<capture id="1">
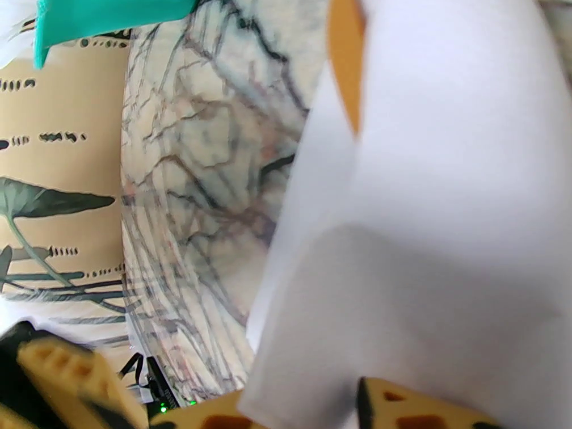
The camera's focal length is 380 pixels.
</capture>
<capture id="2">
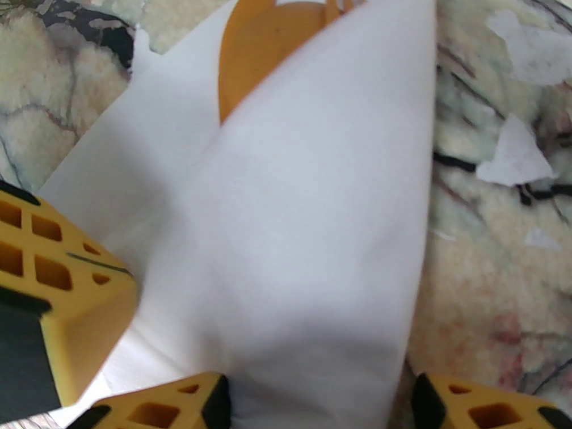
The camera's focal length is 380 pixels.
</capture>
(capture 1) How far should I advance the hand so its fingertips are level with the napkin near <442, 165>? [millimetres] 12
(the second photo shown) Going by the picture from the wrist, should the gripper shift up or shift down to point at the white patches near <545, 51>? up
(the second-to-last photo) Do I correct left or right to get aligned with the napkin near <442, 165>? right
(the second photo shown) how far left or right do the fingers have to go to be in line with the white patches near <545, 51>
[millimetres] right 65
